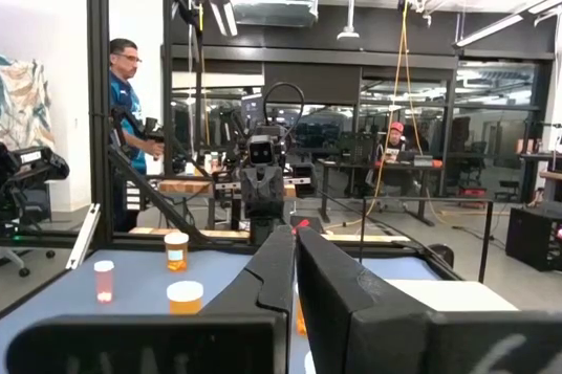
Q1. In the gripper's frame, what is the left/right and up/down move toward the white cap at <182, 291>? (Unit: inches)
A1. It's 4.8 in left and 9.0 in down.

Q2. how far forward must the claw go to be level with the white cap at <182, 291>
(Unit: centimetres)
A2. Approx. 27.0 cm.

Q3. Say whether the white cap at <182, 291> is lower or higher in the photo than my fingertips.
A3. The white cap at <182, 291> is lower in the photo.

